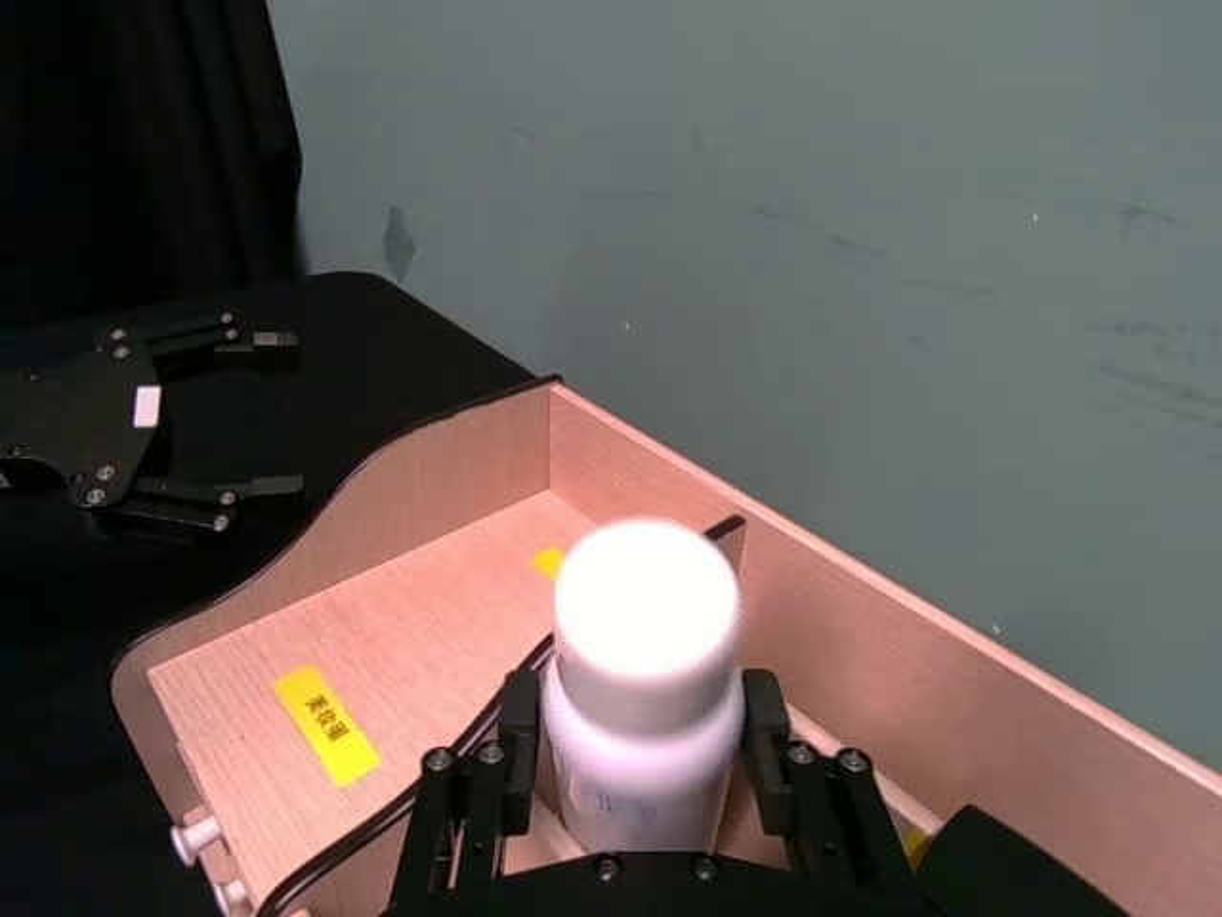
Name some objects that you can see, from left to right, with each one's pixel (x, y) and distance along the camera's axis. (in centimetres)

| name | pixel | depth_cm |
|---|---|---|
| black curtain | [149, 149] | 80.4 |
| wooden storage box | [421, 585] | 28.9 |

